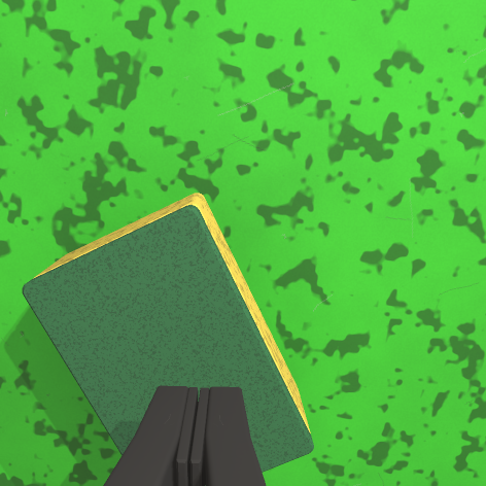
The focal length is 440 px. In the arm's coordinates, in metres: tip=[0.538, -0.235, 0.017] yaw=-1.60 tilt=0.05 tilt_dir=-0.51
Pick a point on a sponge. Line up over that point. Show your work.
Sponge: pixel (168, 327)
Spot straight below the gripper: (204, 362)
Gap right in the picture ≈ -0.011 m
Gap up in the picture ≈ 0.013 m
Picture right, in the arm's axes = (cos(yaw), sin(yaw)) = (cos(-1.60), sin(-1.60)) = (-0.029, -1.000)
Picture up, in the arm's axes = (-sin(yaw), cos(yaw)) = (1.000, -0.029)
Move = gap right · picture right + gap up · picture up = -0.011 · (-0.029, -1.000) + 0.013 · (1.000, -0.029) = (0.013, 0.011) m
Target = tip + move = (0.538, -0.235) + (0.013, 0.011) = (0.551, -0.224) m
Length of the move = √(0.013² + 0.011²) = 0.017 m
Lined up to begin with (within 0.02 m)? 0.017 < 0.02, so yes
